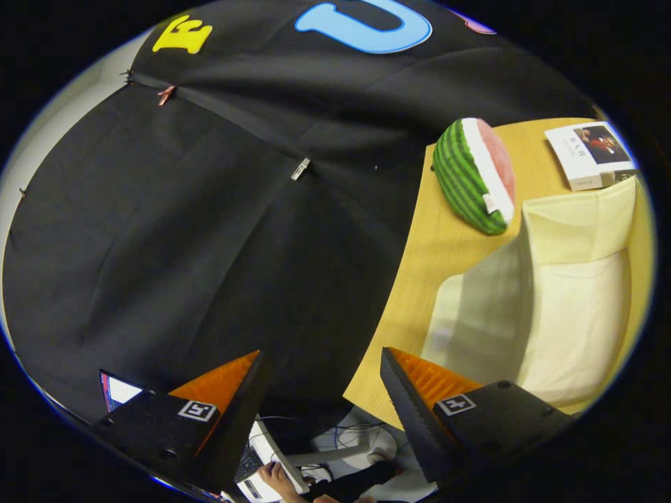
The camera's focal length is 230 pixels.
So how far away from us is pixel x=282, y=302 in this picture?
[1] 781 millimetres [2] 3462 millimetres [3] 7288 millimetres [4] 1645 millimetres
[1]
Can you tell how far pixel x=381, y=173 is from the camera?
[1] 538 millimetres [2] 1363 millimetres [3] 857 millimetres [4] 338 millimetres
[3]
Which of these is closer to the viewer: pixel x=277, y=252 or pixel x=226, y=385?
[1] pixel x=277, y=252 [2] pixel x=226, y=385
[2]
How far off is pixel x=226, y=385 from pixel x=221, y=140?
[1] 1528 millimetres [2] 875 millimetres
[2]
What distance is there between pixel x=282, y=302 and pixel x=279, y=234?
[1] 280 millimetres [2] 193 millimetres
[1]
